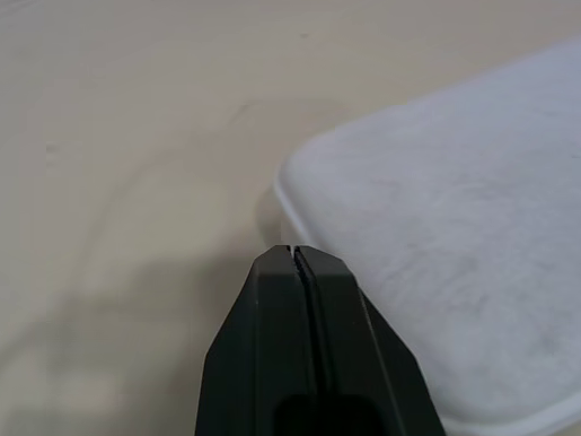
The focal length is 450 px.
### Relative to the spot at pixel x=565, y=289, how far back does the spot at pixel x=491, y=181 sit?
2.1 cm.

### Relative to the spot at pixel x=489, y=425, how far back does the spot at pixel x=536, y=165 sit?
3.4 cm.

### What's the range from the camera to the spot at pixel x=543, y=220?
10.2 cm.

